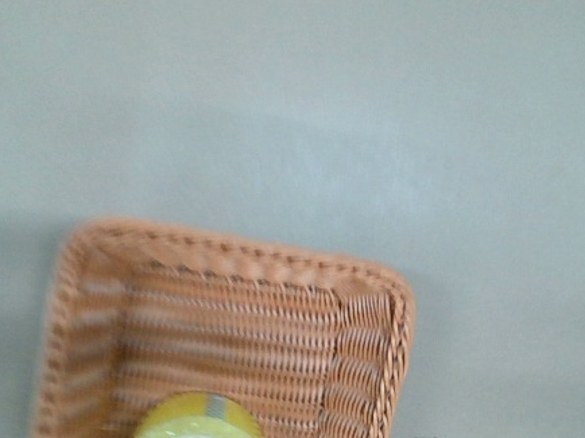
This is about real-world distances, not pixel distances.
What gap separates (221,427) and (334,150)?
0.739ft

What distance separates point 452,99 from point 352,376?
0.768 feet

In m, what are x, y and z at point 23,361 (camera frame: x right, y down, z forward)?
(-0.207, 0.110, 0.392)

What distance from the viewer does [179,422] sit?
0.36 metres

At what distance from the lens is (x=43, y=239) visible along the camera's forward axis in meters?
0.39

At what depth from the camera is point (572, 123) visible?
435mm

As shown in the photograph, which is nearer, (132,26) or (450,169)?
(132,26)

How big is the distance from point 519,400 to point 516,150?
21.4 cm

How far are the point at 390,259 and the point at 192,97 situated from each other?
20.0 cm

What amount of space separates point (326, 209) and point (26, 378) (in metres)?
0.27

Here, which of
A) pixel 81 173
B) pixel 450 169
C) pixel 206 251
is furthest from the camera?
pixel 450 169

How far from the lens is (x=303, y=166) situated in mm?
413

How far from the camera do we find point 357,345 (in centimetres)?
39.7

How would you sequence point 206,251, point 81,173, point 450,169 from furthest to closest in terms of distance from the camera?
1. point 450,169
2. point 81,173
3. point 206,251

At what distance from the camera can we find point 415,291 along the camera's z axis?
42.5 cm

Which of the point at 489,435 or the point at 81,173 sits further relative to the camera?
the point at 489,435

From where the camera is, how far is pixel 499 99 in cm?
42.8

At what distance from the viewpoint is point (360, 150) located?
0.42 meters

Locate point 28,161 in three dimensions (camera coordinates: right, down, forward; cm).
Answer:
(-19.5, -4.3, 39.0)

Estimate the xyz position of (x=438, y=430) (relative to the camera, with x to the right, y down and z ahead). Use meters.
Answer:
(0.125, 0.180, 0.430)

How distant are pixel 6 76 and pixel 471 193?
14.43 inches

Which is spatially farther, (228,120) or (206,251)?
(228,120)

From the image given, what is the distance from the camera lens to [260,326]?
409 millimetres
